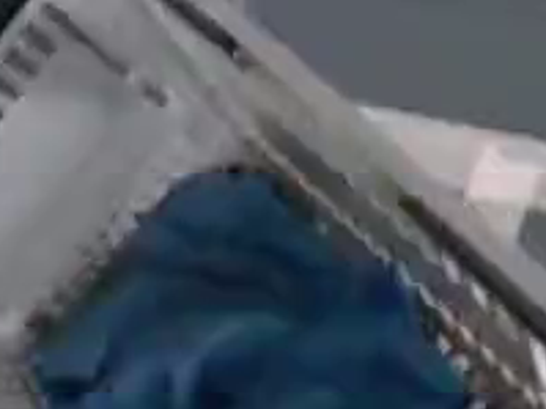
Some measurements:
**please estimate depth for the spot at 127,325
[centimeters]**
56.1 cm

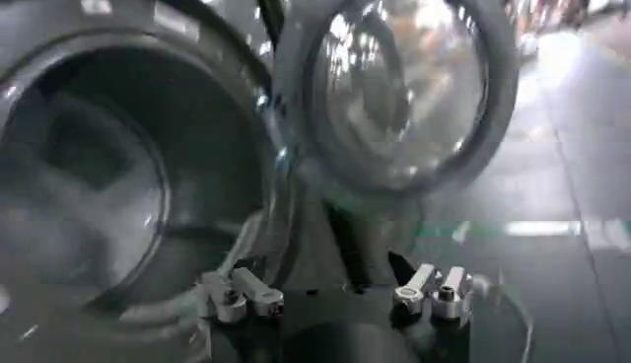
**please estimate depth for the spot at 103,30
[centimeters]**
43.0 cm

